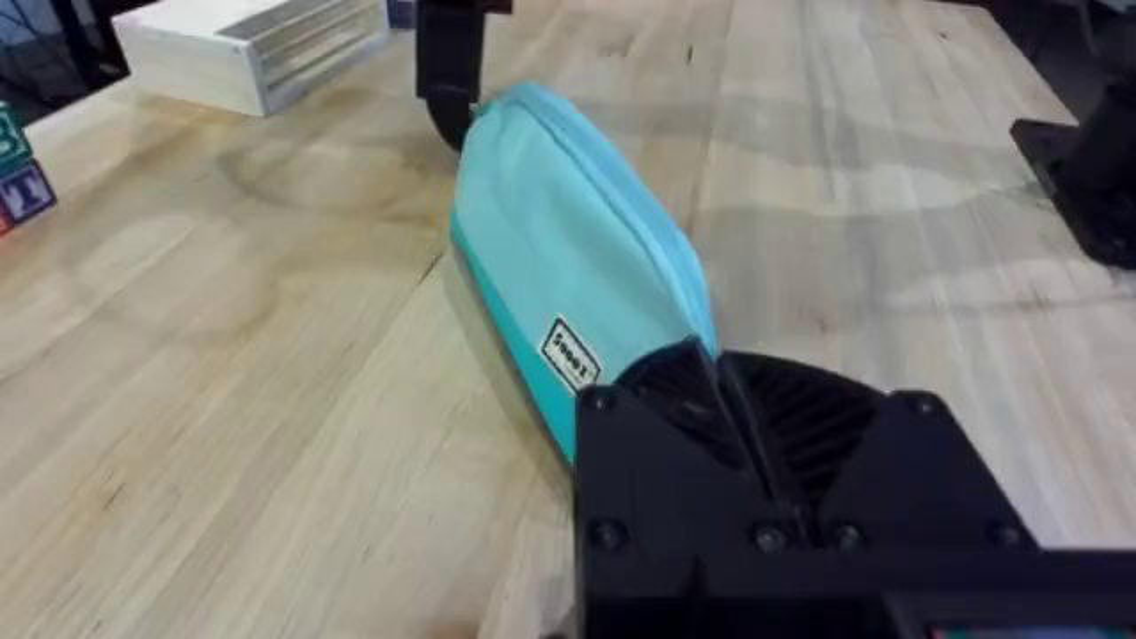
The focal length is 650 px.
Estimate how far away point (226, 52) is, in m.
0.473
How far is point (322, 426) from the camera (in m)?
0.275
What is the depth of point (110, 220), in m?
0.387
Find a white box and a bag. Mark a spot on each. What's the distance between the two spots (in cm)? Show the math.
White box: at (231, 54), depth: about 47.2 cm
Bag: at (581, 260), depth: about 23.8 cm
Offset in the image plane: about 30.4 cm
Depth offset = 47.2 - 23.8 = 23.4 cm
Straight-line distance = sqrt(offset in the image plane^2 + depth offset^2) = sqrt(30.4^2 + 23.4^2) = 38.4 cm
